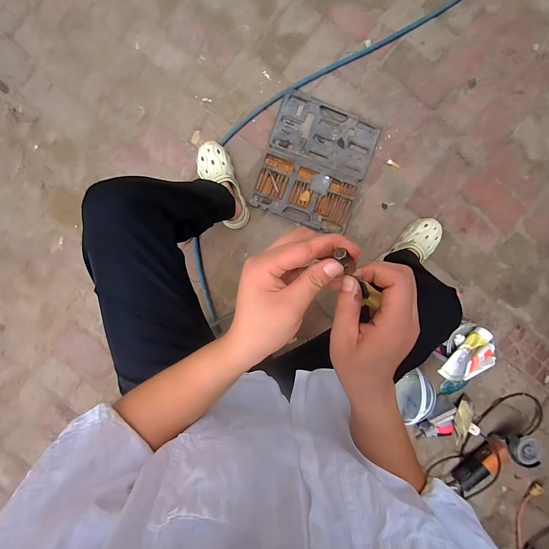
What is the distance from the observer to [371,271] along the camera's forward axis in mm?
219

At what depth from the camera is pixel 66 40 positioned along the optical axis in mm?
850

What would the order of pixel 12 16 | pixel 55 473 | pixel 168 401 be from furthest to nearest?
pixel 12 16, pixel 168 401, pixel 55 473

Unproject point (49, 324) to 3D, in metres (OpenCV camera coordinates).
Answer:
(-0.762, 0.171, 0.907)

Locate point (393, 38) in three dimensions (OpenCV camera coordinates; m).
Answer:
(0.390, -0.769, 0.874)

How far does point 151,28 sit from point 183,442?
1.177 m

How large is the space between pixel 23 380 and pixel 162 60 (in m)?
1.168

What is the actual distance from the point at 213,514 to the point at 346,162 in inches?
36.42

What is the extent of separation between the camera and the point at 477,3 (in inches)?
34.05

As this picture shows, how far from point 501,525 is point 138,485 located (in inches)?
58.53

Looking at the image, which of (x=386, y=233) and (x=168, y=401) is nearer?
(x=168, y=401)

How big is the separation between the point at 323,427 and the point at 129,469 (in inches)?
9.00

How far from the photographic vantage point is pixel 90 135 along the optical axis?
0.886 m

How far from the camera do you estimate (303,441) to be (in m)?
0.318

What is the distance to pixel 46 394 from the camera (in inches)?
35.42

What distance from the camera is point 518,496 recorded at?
3.256 feet

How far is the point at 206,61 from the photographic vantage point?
88.3 cm

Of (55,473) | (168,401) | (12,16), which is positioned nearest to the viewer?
(55,473)

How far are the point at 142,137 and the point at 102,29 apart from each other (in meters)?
0.349

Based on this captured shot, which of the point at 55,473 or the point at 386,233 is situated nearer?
the point at 55,473

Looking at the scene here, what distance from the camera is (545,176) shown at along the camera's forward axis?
92.3 cm

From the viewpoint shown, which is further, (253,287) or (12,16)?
(12,16)

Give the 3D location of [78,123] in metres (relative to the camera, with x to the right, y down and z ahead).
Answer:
(-0.642, -0.492, 0.875)
